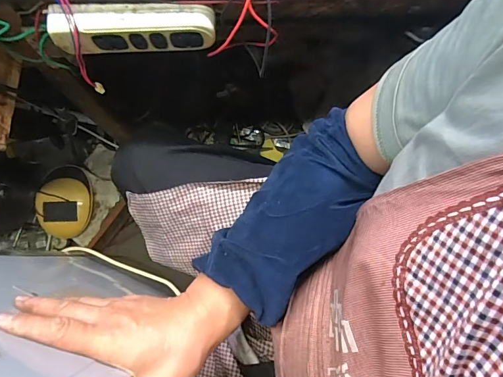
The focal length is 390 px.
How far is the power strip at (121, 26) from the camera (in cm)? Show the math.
Edge pixels: (46, 28), (216, 27)
Actual span: about 18.3 cm
Span in pixels = sqrt((216 - 46)^2 + (28 - 27)^2) = 170 px
Depth = focal length * actual span / span in pixels = 390 * 18.3 / 170 = 42.0 cm
